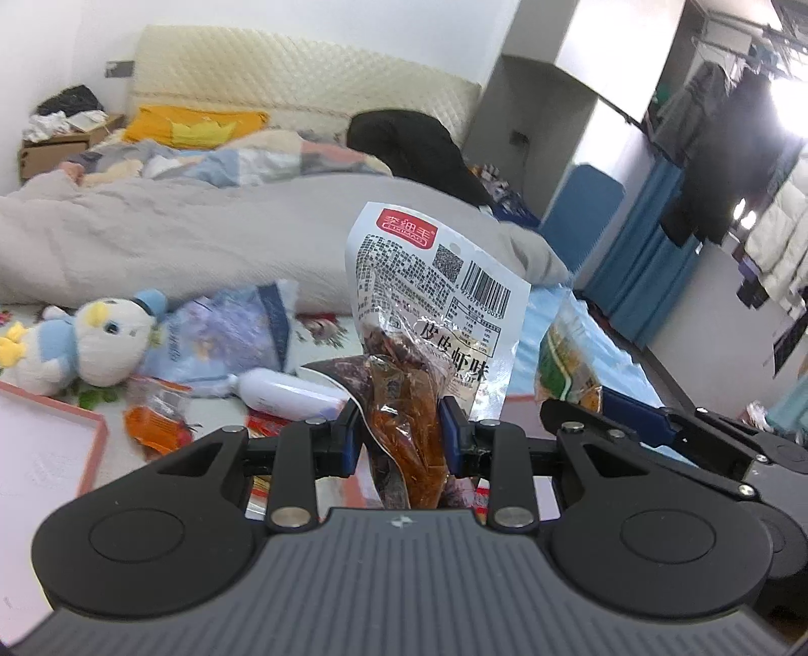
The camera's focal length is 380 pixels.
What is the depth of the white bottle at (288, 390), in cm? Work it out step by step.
Physical span: about 5.7 cm
Opposite edges: (281, 417), (293, 376)
Apparent span = sqrt((293 - 281)^2 + (417 - 376)^2) = 43 px
Depth = focal length * physical span / apparent span = 380 * 5.7 / 43 = 50.4 cm
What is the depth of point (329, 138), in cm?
158.8
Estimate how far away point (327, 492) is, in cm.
42.8
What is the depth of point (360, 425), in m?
0.123
